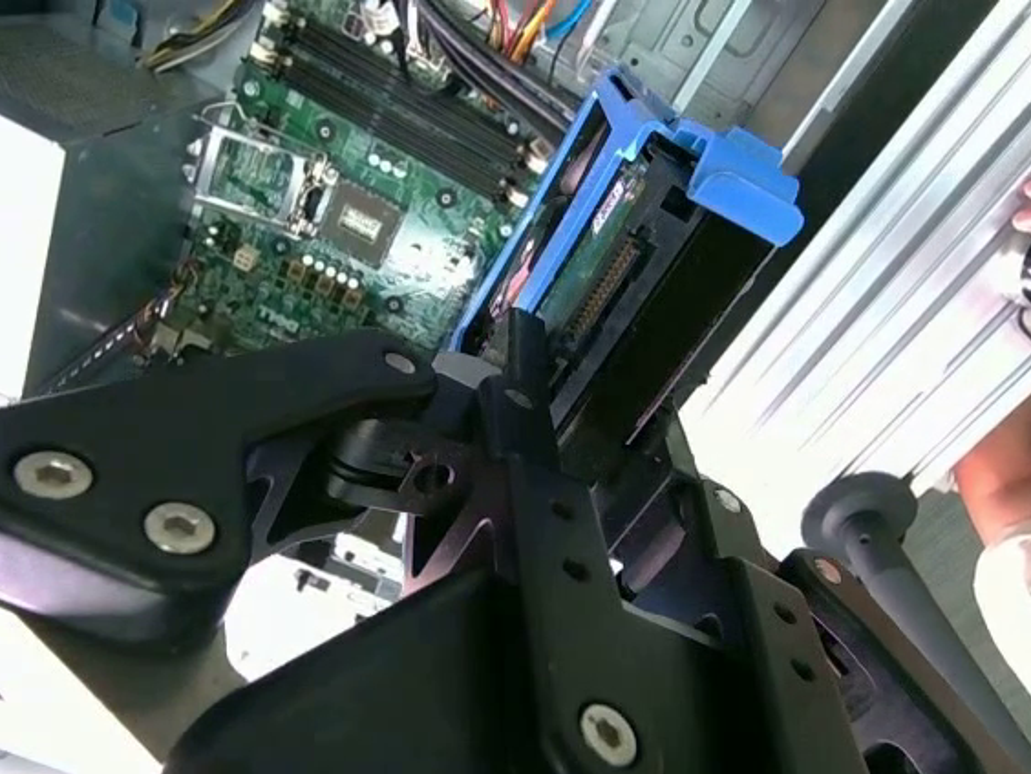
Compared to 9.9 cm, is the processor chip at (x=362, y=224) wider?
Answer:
Nope.
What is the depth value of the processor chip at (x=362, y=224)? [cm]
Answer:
42.4
